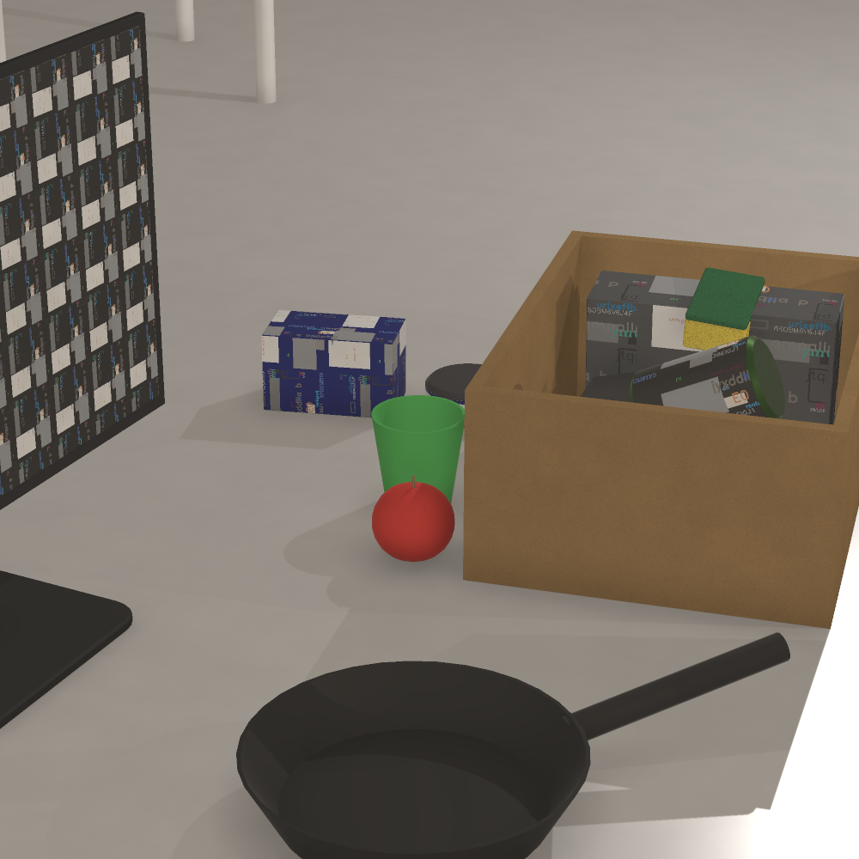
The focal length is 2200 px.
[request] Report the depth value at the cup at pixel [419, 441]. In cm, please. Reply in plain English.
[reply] 187 cm.
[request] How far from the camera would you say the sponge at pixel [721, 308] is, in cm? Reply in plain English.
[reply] Roughly 195 cm from the viewpoint.
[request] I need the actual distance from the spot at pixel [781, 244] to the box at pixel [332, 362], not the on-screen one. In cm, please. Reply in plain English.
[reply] I'd say 71 cm.
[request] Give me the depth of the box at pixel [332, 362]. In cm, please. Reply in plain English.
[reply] About 209 cm.
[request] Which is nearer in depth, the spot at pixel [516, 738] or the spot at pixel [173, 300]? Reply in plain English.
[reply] The closer one is the spot at pixel [516, 738].
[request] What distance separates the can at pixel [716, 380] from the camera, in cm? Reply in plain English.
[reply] I'd estimate 178 cm.
